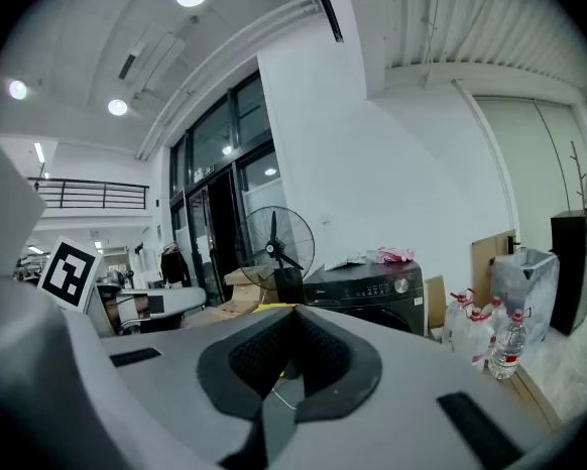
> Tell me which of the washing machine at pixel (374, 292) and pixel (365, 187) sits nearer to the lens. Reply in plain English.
Of the washing machine at pixel (374, 292) and pixel (365, 187), the one in front from the camera's view is the washing machine at pixel (374, 292).
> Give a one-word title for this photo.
Workshop
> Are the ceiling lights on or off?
They're on.
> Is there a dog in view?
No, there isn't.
